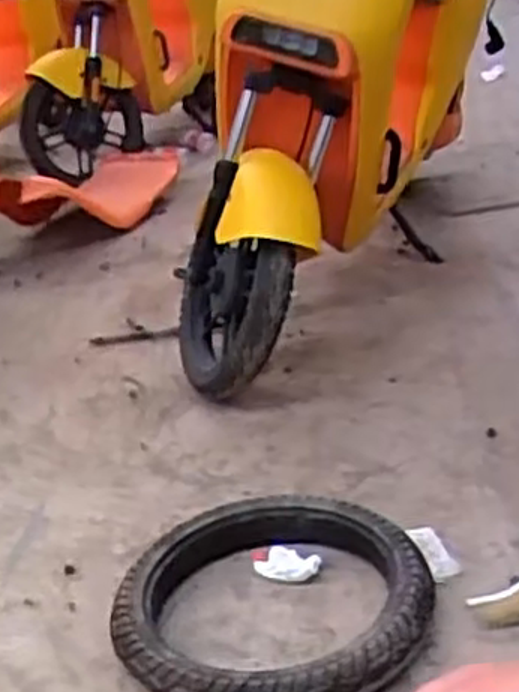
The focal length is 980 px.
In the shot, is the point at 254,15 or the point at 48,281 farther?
the point at 48,281

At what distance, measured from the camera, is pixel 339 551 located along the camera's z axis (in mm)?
1213

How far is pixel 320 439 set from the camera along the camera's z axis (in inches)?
59.09

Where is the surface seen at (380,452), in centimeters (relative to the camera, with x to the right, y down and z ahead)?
(17.8, 15.7, 144.8)

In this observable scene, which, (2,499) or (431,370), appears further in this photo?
(431,370)

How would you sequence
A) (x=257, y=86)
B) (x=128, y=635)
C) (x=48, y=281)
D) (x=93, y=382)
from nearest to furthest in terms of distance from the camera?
1. (x=128, y=635)
2. (x=257, y=86)
3. (x=93, y=382)
4. (x=48, y=281)

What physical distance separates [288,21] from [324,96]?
13.3cm

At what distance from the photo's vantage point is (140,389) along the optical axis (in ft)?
5.70

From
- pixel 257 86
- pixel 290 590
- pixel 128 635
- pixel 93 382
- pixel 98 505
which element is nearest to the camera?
pixel 128 635

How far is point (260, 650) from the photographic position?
1.10 m

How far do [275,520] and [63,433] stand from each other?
50.3cm

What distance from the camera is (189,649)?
110.2 centimetres

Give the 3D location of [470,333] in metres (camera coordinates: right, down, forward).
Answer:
(0.376, -0.021, 1.764)

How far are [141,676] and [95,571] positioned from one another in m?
0.27

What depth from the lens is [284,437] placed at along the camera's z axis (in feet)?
4.94

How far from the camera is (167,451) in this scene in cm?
149.8

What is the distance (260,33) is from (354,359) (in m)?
0.58

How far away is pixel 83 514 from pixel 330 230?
69.6cm

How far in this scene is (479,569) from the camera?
117.3cm

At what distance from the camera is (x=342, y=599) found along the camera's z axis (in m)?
1.15

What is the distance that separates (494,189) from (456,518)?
4.975 ft

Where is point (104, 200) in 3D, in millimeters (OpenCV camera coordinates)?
(-403, -377, 2553)

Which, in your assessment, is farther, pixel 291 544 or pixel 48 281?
pixel 48 281
